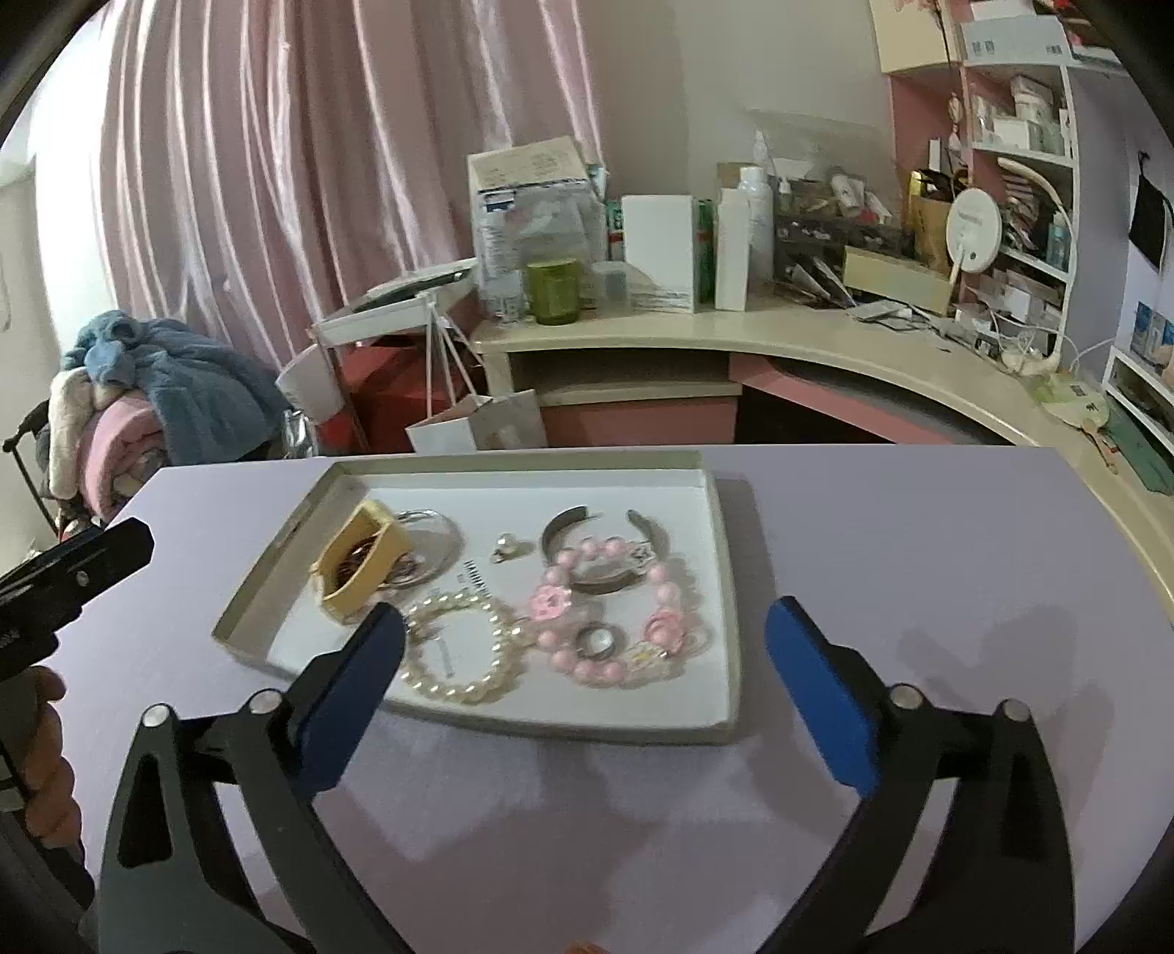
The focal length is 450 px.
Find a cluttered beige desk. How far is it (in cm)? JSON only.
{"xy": [734, 331], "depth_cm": 59.8}
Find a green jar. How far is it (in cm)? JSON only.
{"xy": [555, 290], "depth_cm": 62.5}
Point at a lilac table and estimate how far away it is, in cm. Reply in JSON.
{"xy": [918, 558], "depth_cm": 22.8}
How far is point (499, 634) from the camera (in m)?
0.224
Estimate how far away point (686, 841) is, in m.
0.133
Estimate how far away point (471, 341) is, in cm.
63.1
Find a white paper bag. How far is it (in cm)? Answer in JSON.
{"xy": [478, 426], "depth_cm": 61.3}
